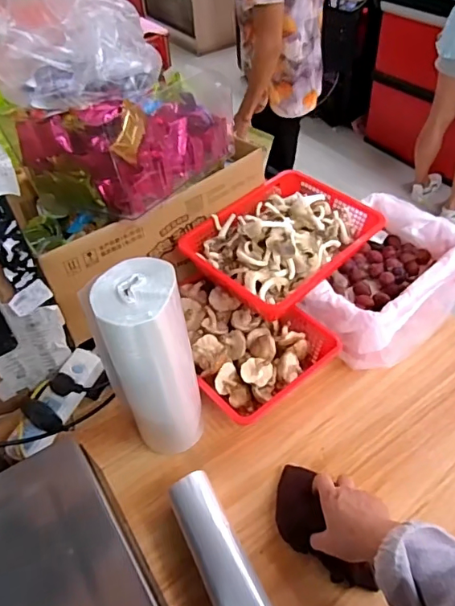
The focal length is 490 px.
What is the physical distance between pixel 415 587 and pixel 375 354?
379 mm

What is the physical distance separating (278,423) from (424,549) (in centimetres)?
30.2

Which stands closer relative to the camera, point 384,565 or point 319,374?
point 384,565

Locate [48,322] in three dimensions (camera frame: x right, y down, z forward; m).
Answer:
(-0.274, 0.030, 0.744)

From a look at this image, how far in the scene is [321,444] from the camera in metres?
0.720

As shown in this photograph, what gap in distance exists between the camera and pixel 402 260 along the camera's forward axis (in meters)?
0.927

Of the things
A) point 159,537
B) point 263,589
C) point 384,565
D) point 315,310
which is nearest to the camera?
point 384,565

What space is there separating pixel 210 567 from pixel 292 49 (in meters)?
1.436

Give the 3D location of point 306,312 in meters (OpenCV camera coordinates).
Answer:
(0.135, 0.016, 0.829)

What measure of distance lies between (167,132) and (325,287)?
35.5 cm

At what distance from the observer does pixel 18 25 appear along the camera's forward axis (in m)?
0.659

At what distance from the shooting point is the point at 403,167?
8.920 ft

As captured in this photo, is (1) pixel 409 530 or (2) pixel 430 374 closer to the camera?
(1) pixel 409 530

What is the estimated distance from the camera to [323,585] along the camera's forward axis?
0.597 metres

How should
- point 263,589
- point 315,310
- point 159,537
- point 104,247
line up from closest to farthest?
point 263,589
point 159,537
point 104,247
point 315,310

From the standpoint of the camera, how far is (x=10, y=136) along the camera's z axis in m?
0.763

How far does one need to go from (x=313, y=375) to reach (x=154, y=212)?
366 millimetres

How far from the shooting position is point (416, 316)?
2.767 ft

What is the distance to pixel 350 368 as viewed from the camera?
0.805 meters

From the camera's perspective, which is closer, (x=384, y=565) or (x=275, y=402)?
(x=384, y=565)

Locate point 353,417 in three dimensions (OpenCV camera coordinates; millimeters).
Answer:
(194, 176, 749)

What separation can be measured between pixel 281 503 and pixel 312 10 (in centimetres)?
143.3

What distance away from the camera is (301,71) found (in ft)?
5.048
